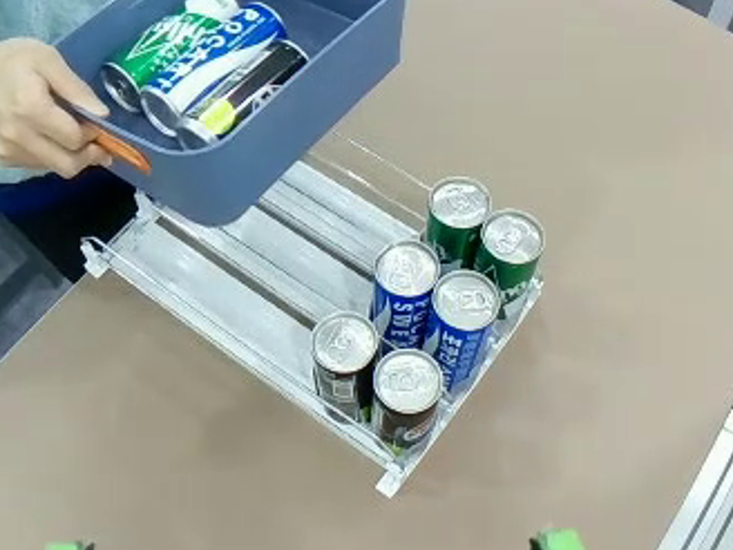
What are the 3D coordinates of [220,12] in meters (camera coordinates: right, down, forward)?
(-0.122, -0.223, 0.650)

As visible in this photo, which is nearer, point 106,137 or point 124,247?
point 106,137

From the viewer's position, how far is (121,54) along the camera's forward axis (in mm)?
651

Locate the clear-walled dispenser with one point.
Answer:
(267, 276)

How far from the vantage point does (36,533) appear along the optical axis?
644 mm

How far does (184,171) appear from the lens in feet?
1.82

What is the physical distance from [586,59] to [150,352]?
0.61 metres

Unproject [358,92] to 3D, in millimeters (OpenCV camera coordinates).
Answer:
(-6, -157, 682)

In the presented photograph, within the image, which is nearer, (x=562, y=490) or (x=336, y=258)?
(x=562, y=490)

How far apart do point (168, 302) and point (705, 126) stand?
0.64 m

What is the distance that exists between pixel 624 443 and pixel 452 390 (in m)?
0.17

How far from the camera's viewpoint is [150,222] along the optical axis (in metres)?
0.80

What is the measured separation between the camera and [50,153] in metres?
0.55

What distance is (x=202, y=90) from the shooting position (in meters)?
0.60

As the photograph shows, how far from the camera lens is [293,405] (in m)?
0.71

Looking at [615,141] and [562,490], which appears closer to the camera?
[562,490]

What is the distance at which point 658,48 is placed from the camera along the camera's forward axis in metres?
0.95

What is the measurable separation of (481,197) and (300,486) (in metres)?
0.29
